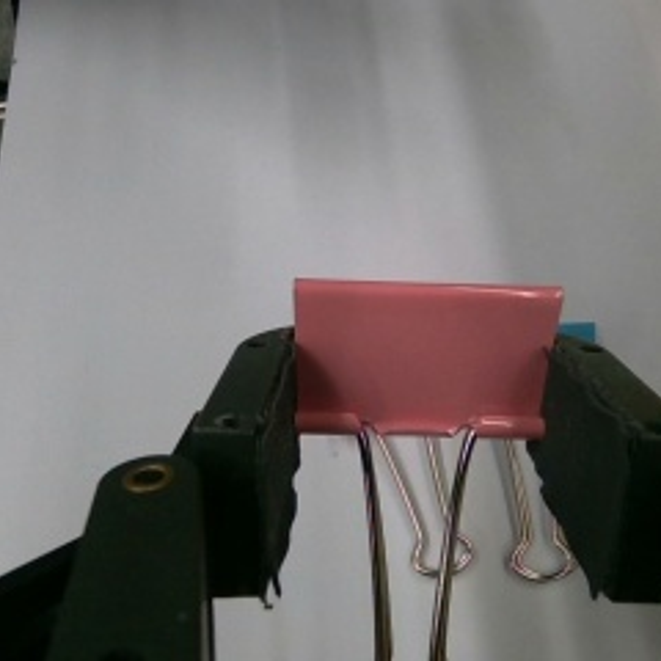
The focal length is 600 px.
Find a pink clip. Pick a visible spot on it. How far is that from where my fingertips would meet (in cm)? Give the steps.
Where the fingertips would meet: at (405, 365), depth ≈ 11.2 cm
Pink clip: at (420, 353), depth ≈ 8.4 cm
Forward = object depth - fingertip depth = 8.4 - 11.2 = -2.8 cm
Right of the fingertips ≈ 0.0 cm
Down from the fingertips ≈ -0.3 cm
Straight-line distance = √(forward² + right² + down²) = √((-2.8)² + 0.0² + (-0.3)²) = 2.8 cm
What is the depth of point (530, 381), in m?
0.09
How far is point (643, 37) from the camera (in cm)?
25.6
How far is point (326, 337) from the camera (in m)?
0.08
